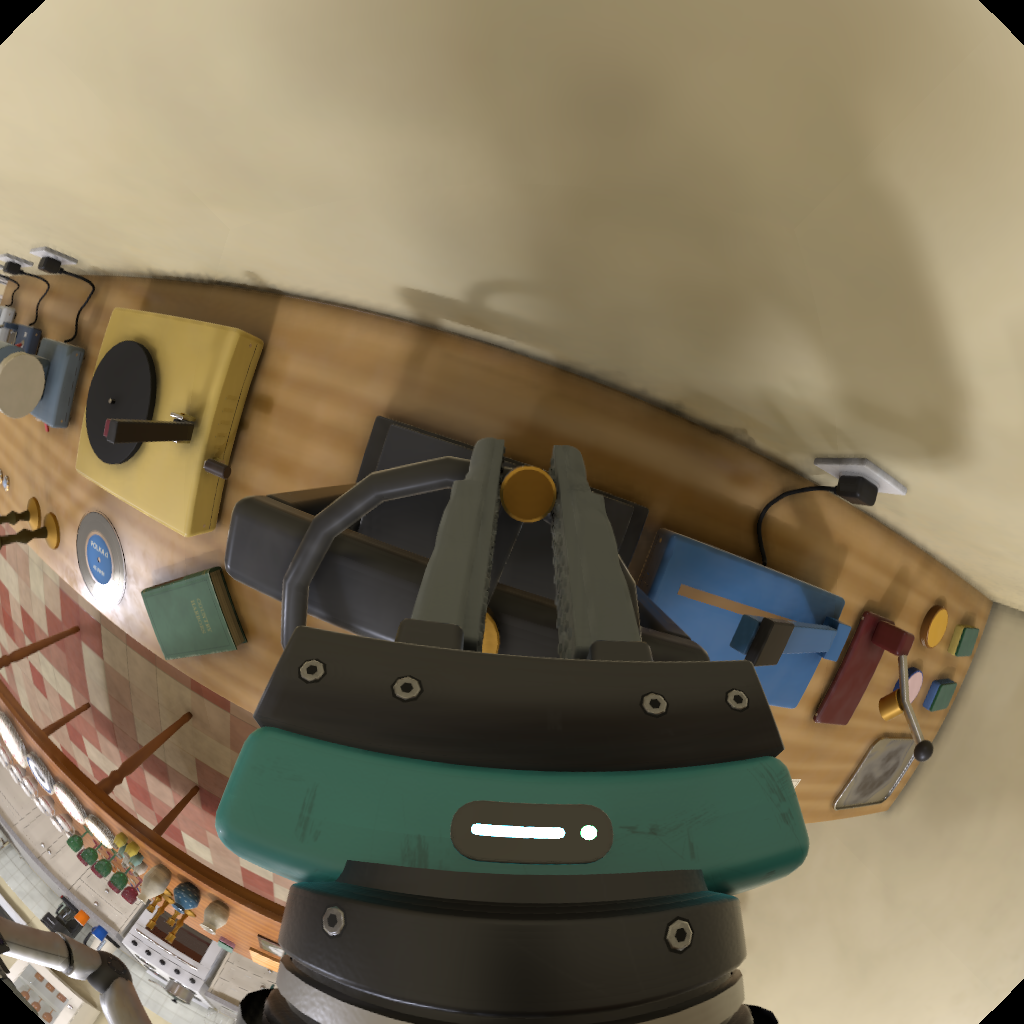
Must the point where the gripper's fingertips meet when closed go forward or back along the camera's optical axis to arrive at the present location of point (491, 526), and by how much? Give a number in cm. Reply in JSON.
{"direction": "back", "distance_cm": 5.6}

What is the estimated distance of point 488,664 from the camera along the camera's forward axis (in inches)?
2.40

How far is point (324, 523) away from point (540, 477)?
105mm

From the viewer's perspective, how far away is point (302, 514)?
0.223m

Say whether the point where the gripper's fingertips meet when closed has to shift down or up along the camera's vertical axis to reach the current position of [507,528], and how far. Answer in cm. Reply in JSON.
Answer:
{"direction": "down", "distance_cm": 2.8}

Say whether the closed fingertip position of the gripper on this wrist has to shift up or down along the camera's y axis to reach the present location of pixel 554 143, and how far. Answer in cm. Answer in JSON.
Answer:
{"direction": "up", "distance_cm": 12.3}

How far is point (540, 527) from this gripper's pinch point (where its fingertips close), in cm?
22.3

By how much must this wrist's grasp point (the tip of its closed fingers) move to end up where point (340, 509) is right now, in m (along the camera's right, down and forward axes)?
(-0.082, 0.020, 0.008)

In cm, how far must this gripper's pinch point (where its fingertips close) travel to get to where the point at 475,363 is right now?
32.3

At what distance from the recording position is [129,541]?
47.0 centimetres

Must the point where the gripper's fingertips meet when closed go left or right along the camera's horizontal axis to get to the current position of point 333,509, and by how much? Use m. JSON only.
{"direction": "left", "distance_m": 0.086}

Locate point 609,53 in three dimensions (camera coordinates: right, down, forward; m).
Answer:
(0.029, -0.134, 0.066)

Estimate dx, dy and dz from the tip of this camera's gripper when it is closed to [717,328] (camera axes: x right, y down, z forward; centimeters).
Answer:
(12.4, -9.5, 5.8)

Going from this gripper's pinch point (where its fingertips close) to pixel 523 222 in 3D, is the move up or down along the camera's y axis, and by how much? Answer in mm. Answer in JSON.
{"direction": "up", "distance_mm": 134}

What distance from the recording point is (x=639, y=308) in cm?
24.4

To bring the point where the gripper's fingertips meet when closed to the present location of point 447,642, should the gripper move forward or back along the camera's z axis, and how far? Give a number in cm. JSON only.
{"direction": "back", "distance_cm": 9.4}

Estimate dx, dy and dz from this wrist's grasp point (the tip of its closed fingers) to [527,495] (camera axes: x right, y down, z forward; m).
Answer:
(-0.001, 0.015, -0.035)

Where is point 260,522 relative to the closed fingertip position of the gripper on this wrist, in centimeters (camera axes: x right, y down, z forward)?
(-14.9, 2.7, 4.1)
